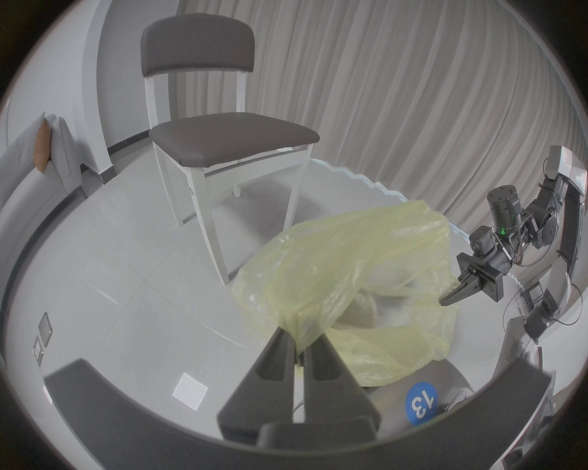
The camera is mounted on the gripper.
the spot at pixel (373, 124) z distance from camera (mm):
1034
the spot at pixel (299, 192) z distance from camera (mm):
556
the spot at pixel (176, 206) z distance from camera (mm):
565
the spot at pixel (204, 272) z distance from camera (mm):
525
